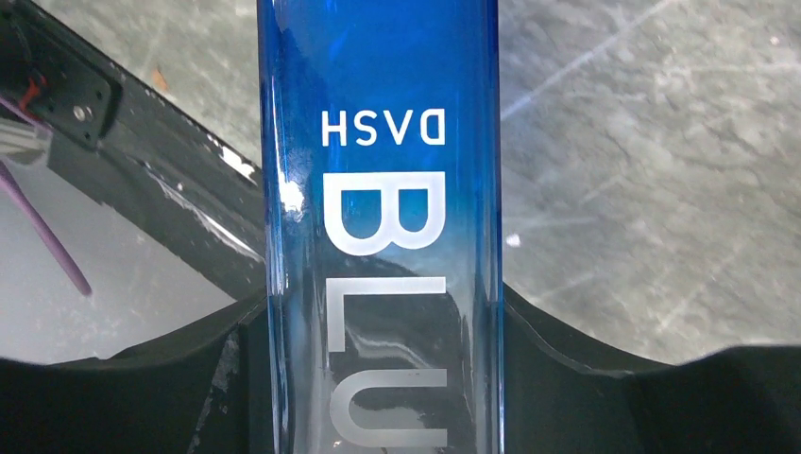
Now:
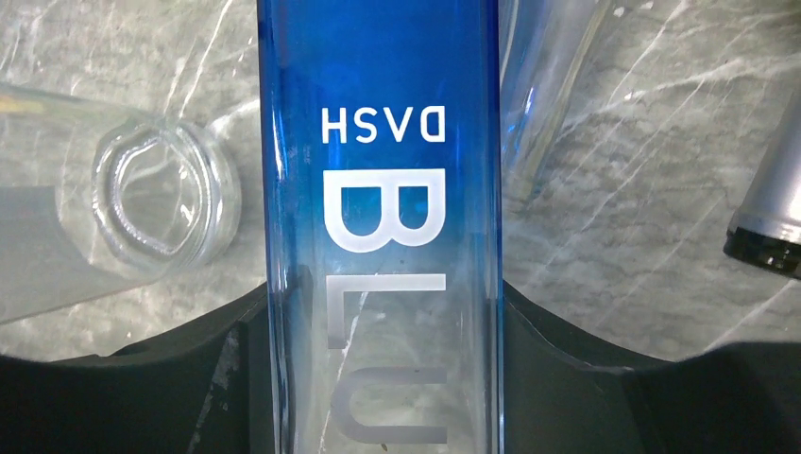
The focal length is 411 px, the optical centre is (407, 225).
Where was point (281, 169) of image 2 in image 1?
moved
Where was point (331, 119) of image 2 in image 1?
moved
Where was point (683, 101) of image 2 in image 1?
out of view
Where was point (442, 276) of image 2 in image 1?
moved
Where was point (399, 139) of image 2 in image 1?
moved
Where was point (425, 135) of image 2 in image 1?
moved
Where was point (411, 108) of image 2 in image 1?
moved
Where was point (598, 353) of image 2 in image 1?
on the gripper
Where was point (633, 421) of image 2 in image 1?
on the gripper
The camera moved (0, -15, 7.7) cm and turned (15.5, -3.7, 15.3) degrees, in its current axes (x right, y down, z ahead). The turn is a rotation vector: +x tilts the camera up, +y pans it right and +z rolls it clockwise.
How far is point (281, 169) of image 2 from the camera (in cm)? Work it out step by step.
Match in image 1: it moved, so can't triangulate
Depth by eye ≈ 10.1 cm
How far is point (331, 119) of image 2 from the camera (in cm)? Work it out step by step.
Match in image 1: it moved, so can't triangulate
Depth by eye ≈ 10.0 cm
